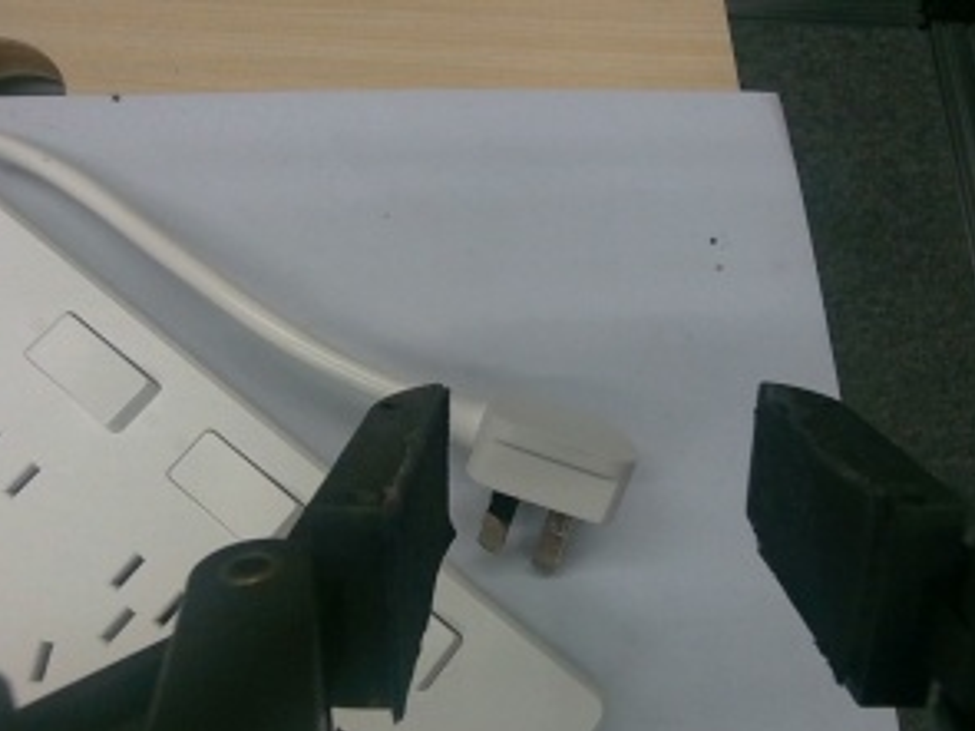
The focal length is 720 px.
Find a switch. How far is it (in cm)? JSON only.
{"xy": [87, 368], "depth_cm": 16.0}
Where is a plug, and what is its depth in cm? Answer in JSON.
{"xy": [550, 461], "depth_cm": 15.3}
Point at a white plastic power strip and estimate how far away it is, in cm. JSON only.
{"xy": [57, 464], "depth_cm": 15.5}
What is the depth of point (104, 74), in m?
0.23
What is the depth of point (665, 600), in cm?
18.2
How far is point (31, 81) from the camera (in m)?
0.23
